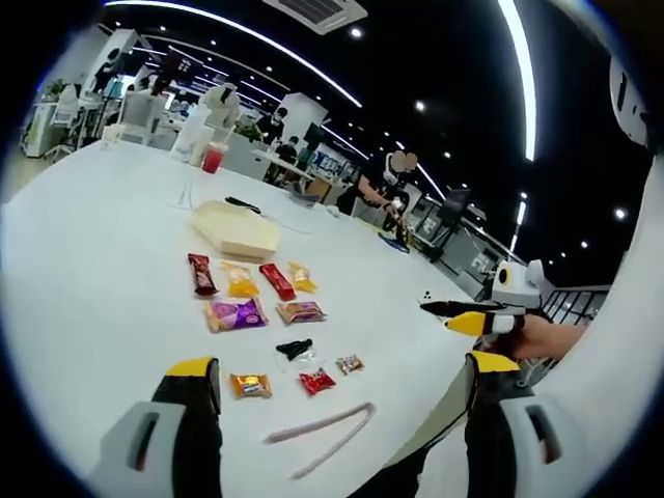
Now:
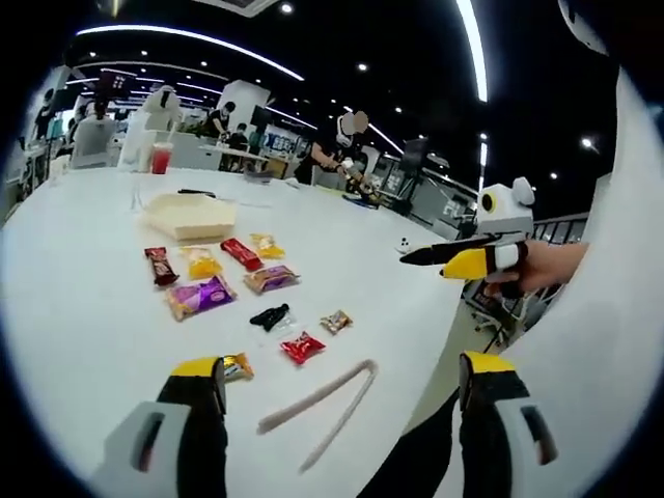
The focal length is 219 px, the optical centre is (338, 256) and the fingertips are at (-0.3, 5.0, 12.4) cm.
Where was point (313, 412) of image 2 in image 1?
[314, 436]
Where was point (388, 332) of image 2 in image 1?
[392, 381]
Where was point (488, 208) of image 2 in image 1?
[502, 280]
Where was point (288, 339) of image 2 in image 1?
[307, 372]
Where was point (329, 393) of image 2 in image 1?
[330, 423]
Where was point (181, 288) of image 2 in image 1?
[220, 304]
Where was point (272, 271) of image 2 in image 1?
[303, 306]
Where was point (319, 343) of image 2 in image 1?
[331, 380]
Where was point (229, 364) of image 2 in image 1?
[254, 383]
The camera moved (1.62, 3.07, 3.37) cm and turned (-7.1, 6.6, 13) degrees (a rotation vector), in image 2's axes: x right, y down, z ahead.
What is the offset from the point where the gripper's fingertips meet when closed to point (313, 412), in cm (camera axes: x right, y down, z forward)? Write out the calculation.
Match in image 1: (314, 436)
Lens distortion: too large to triangulate
Depth ≈ 15.6 cm
Right of the camera ≈ -2.2 cm
Down from the camera ≈ 13.7 cm
From the fingertips = (right, down, depth) - fingertips = (-2.2, 13.7, 15.6) - (-0.3, 5.0, 12.4) = (-1.9, 8.7, 3.2) cm
If I closed now, would that point be between the fingertips? no
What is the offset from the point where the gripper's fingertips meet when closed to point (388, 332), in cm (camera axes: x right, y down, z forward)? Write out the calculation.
Match in image 1: (392, 381)
Lens distortion: too large to triangulate
Depth ≈ 30.6 cm
Right of the camera ≈ 7.4 cm
Down from the camera ≈ 11.3 cm
From the fingertips = (right, down, depth) - fingertips = (7.4, 11.3, 30.6) - (-0.3, 5.0, 12.4) = (7.7, 6.3, 18.2) cm
If I closed now, would that point be between the fingertips? no
